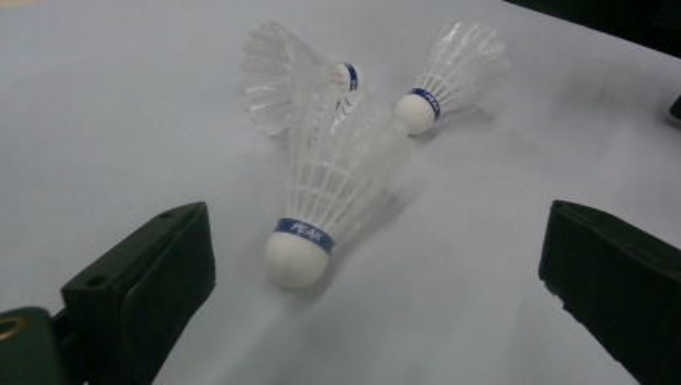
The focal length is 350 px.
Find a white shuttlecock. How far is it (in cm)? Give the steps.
Position in the image: (466, 66)
Edge pixels: (431, 53), (468, 105)
Span in the image = √((468 - 431)² + (105 - 53)²) = 64 px
Actual span ≈ 4.3 cm
Depth = focal length × actual span / span in the image = 350 × 4.3 / 64 = 23.5 cm
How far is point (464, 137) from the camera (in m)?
0.238
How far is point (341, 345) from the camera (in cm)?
13.6
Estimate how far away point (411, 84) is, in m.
0.277
